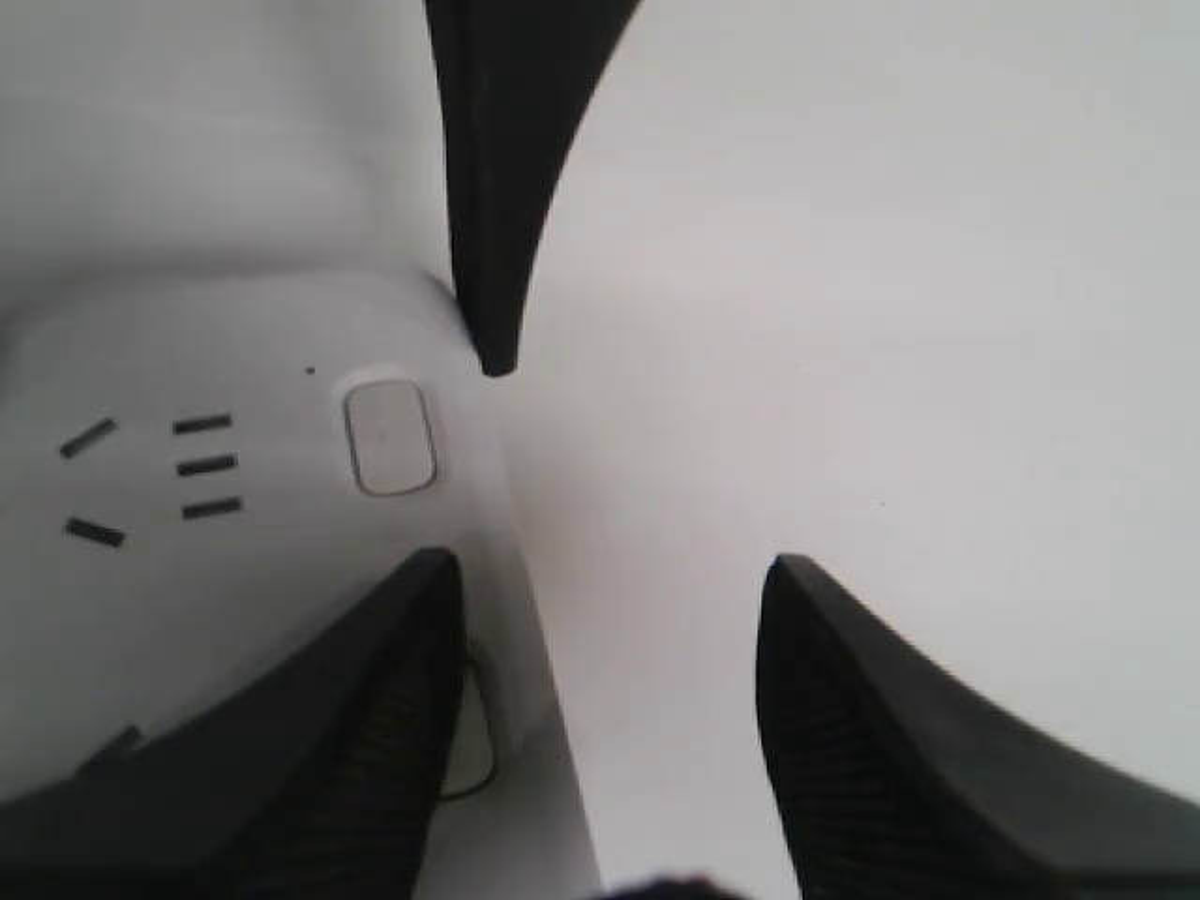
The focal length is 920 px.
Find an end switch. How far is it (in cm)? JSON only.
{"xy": [389, 435], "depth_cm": 12.9}
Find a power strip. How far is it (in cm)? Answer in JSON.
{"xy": [225, 357], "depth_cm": 12.7}
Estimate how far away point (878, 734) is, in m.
0.079
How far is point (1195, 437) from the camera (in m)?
0.195
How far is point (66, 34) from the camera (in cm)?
16.8
